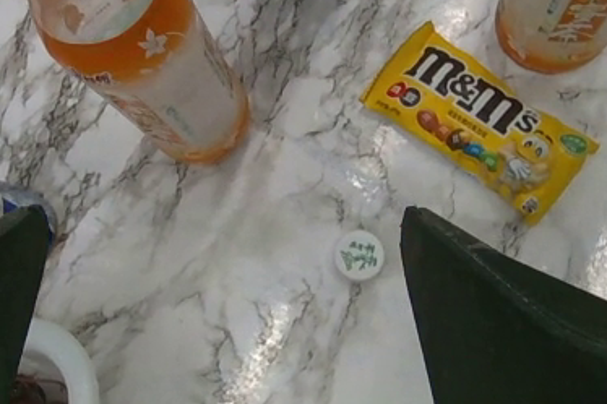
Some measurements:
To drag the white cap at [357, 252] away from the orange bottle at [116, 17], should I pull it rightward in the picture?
yes

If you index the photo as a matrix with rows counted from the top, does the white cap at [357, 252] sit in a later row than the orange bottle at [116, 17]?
yes

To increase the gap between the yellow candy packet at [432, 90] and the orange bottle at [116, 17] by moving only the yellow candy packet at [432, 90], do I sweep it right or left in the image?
right

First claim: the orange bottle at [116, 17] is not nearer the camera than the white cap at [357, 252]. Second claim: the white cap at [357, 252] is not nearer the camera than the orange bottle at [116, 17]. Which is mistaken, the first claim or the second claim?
the first claim

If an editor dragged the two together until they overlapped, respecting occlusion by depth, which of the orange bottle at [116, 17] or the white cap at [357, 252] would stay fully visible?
the orange bottle

